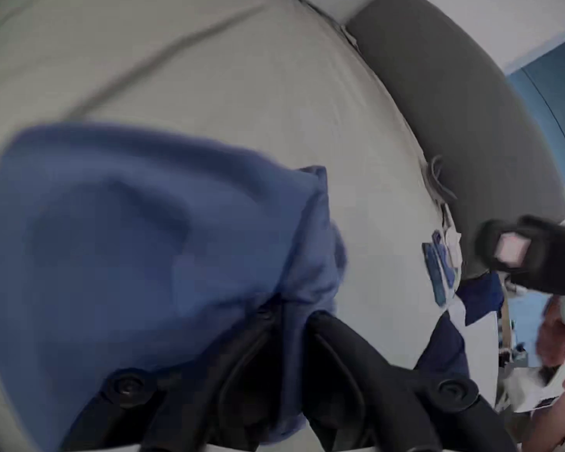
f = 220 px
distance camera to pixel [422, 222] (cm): 44.6
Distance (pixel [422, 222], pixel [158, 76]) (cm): 55.3
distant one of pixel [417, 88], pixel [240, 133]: pixel [417, 88]
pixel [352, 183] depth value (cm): 30.2
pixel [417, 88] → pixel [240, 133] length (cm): 91.3
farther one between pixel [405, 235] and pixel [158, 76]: pixel [405, 235]
